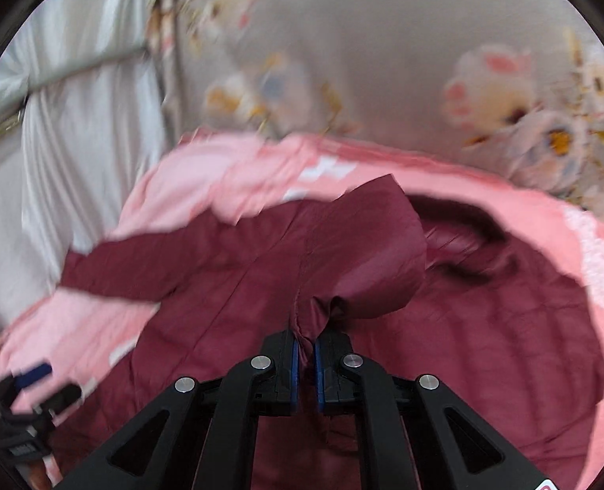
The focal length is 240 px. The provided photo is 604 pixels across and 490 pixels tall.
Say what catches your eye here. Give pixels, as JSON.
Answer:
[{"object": "blanket", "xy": [323, 170]}]

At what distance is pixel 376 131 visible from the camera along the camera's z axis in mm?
459

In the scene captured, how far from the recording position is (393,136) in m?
0.448

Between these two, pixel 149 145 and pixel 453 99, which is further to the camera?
pixel 149 145

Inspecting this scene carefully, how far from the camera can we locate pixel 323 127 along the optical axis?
1.690 ft

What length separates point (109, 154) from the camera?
435mm

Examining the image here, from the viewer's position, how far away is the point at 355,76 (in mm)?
371

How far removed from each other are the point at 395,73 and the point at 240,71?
0.343 metres

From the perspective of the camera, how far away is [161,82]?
0.464m

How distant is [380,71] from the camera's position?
0.340m

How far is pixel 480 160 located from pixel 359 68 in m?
0.300

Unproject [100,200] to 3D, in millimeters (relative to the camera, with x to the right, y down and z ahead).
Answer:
(-503, -118, 452)

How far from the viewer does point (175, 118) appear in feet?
1.752

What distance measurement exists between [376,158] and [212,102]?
0.440 m

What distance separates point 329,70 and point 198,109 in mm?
375

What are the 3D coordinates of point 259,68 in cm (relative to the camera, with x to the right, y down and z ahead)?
(-9.4, -39.0, 43.3)

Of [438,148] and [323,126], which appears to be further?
[323,126]

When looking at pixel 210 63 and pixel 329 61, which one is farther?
pixel 210 63
